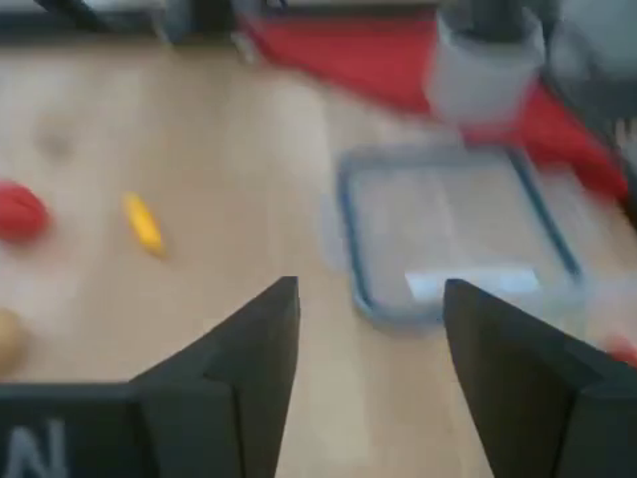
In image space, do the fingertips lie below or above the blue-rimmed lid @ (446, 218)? The fingertips appear below the blue-rimmed lid @ (446, 218) in the photo.
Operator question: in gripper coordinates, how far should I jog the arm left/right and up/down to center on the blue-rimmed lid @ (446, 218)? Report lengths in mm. Move 86 millimetres to the right and 54 millimetres down.
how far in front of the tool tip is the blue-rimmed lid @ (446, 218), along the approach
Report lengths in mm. 242 millimetres forward.
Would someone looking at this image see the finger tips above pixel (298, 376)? Yes.
